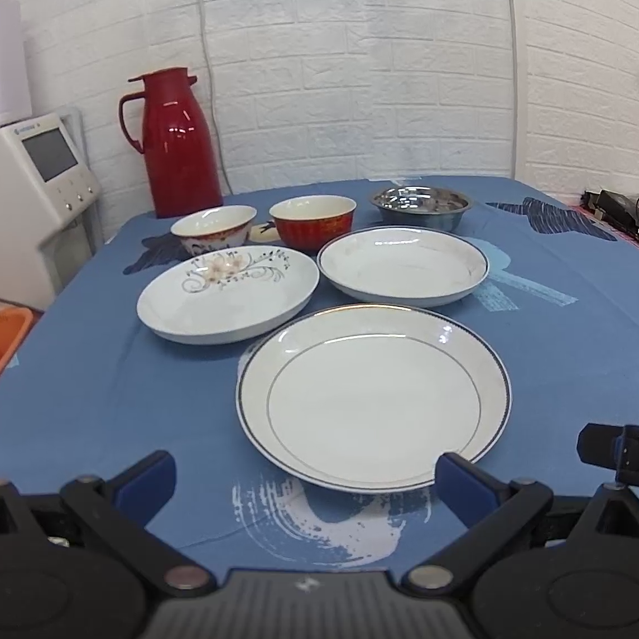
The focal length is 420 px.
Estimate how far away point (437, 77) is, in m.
0.71
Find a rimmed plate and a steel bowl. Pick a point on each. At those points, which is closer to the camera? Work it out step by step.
Rimmed plate: pixel (358, 395), depth ≈ 28.5 cm
Steel bowl: pixel (411, 198), depth ≈ 56.6 cm
Depths: 28.5 < 56.6
Answer: rimmed plate
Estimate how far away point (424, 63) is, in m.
0.69
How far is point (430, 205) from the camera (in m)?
0.56
